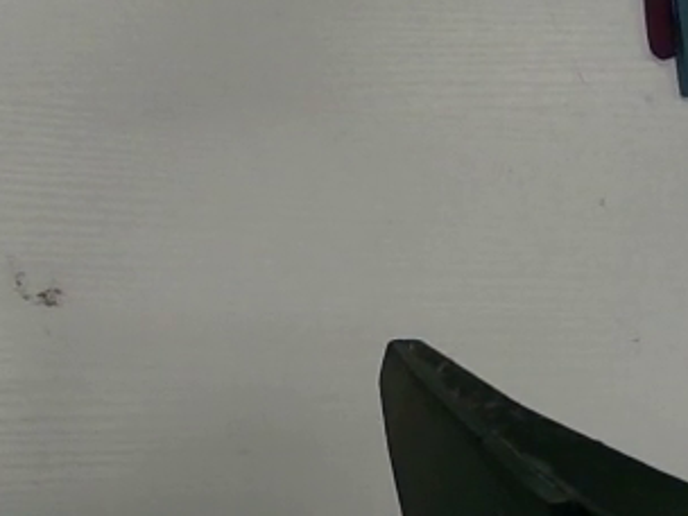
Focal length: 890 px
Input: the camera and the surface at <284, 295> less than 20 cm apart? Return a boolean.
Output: False
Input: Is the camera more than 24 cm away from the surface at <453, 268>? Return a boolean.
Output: True
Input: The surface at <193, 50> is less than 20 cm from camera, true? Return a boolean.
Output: False
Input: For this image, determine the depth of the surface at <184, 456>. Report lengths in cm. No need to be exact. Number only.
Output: 31
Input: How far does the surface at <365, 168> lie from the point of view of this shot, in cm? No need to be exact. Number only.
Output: 30
